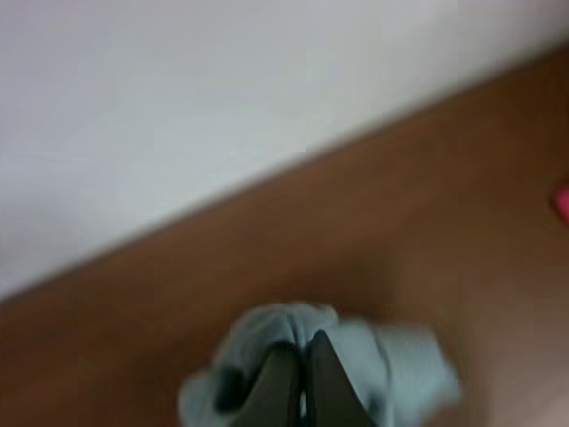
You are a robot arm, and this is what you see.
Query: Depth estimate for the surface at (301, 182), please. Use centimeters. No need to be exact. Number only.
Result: 54
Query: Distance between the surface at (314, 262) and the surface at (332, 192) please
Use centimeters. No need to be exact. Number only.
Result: 10
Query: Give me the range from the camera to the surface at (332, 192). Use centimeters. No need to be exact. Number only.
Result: 53
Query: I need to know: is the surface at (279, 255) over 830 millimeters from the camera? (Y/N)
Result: N
